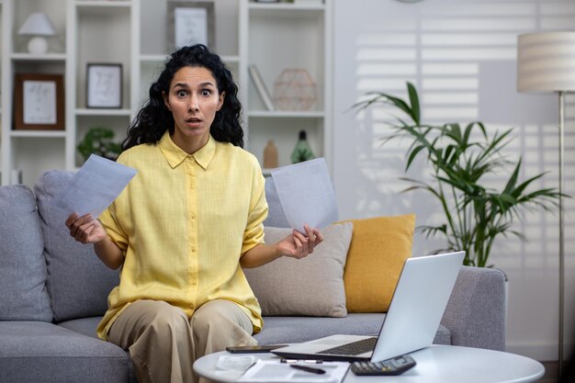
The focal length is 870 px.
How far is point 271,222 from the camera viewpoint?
3057mm

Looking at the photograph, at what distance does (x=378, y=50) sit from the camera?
4.41 meters

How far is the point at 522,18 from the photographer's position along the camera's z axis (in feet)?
14.8

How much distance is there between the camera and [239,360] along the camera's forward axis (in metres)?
1.69

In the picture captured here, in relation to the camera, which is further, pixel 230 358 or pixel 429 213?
pixel 429 213

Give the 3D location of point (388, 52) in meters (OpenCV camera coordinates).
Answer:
(0.51, -0.70, 4.41)

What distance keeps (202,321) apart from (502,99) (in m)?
2.76

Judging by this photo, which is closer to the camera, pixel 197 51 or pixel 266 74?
pixel 197 51

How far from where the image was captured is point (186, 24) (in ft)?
14.5

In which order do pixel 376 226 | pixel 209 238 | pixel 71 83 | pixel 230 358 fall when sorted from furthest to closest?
pixel 71 83 > pixel 376 226 > pixel 209 238 > pixel 230 358

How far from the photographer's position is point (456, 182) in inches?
148

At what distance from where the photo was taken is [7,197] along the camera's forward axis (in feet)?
9.07

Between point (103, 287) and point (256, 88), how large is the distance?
1841mm

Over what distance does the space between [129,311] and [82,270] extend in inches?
20.7

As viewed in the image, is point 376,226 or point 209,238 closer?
point 209,238

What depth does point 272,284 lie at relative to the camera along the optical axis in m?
2.86

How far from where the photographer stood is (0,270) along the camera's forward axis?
8.83 ft

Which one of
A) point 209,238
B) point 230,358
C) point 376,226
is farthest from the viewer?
point 376,226

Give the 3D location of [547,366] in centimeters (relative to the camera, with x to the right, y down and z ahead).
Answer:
(132, 89, 443)

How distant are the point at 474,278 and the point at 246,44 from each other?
2062 mm

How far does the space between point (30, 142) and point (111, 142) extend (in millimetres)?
456

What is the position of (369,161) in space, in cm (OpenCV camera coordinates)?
(41, -15, 438)

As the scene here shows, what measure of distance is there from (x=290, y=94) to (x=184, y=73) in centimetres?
207
